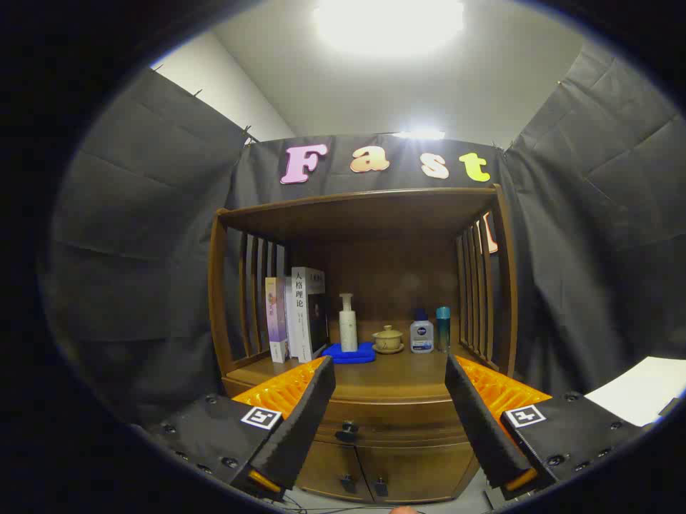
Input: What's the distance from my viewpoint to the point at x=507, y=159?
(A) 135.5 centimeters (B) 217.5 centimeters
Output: (A) 135.5 centimeters
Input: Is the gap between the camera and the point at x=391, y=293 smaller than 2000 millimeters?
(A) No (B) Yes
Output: (B) Yes
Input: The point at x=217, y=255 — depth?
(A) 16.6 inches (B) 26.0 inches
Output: (A) 16.6 inches
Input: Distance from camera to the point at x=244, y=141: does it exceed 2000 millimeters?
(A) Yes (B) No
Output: (B) No
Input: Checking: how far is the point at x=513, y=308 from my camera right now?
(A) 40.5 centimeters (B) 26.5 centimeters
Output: (B) 26.5 centimeters
